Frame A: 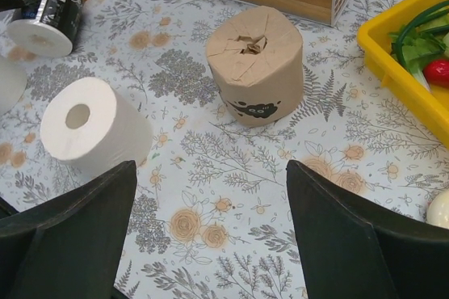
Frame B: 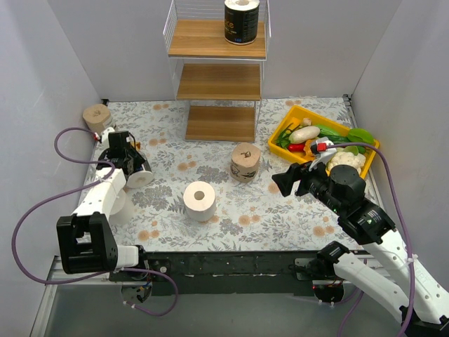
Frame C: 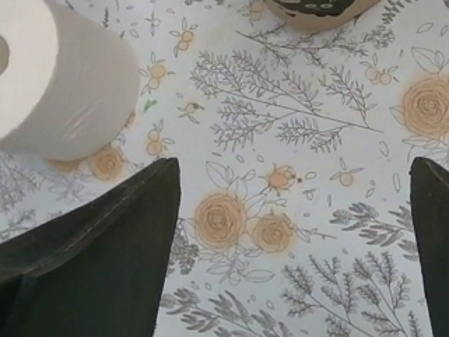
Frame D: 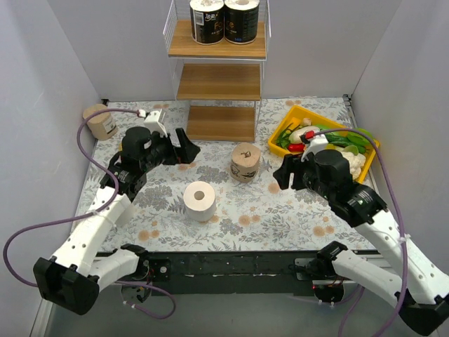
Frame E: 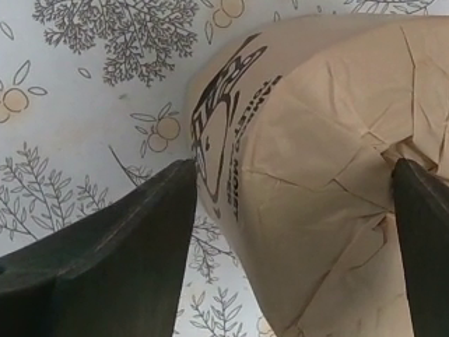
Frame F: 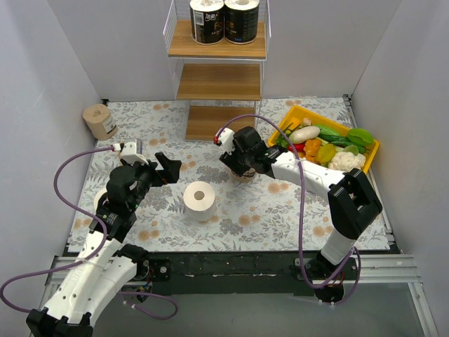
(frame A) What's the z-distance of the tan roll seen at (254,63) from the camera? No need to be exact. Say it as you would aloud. three hundred thirty-nine millimetres
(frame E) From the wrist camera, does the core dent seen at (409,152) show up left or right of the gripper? right
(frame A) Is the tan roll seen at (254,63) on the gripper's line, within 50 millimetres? nope
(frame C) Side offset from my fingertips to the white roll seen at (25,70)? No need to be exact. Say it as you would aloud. left by one hundred seventy-two millimetres
